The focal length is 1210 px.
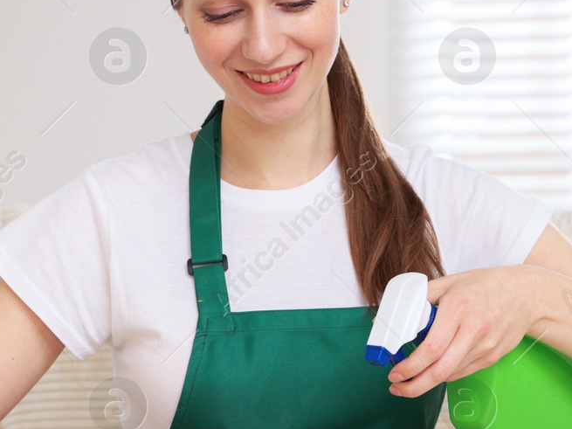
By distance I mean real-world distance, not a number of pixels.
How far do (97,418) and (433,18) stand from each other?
1.98m

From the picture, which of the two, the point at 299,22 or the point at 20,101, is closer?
the point at 299,22

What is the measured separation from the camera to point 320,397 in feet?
3.86

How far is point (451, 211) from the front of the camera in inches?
51.0

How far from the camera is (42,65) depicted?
339 cm

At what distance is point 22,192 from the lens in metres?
3.38

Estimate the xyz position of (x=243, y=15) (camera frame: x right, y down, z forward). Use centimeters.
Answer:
(-4, -19, 118)

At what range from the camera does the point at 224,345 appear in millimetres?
1179

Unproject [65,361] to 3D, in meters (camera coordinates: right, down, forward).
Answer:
(-0.26, 0.17, 1.44)

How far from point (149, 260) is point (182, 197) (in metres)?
0.08

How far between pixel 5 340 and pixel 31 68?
233cm

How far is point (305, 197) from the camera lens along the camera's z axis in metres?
1.30

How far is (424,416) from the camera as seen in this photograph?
1.24 metres

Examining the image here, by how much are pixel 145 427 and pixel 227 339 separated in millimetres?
138

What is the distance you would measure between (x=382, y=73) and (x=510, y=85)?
1.09ft

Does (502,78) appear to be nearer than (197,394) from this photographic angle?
No

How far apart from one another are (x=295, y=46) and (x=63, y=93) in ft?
7.38

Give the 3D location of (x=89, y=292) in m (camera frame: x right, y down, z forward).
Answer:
(-0.20, 0.08, 1.22)

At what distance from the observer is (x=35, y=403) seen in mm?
1426

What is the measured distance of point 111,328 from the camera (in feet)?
4.05
